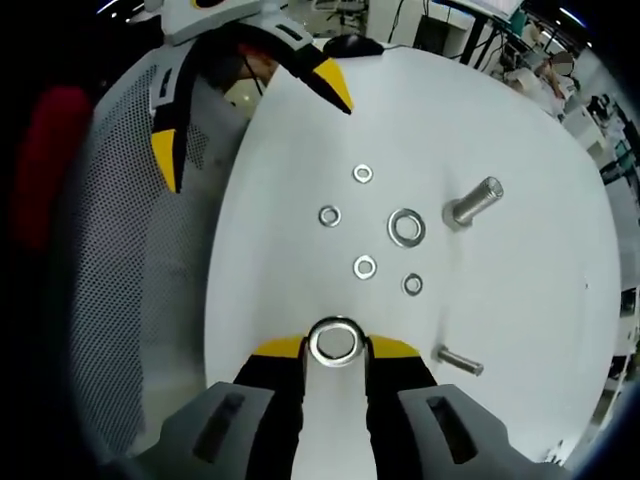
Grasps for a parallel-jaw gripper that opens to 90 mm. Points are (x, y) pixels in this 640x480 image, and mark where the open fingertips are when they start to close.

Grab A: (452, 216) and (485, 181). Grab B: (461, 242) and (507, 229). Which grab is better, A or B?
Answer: A

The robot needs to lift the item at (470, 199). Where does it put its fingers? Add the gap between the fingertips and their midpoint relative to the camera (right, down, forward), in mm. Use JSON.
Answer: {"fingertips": [[454, 196], [494, 207]], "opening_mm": 47, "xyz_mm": [127, -36, 146]}

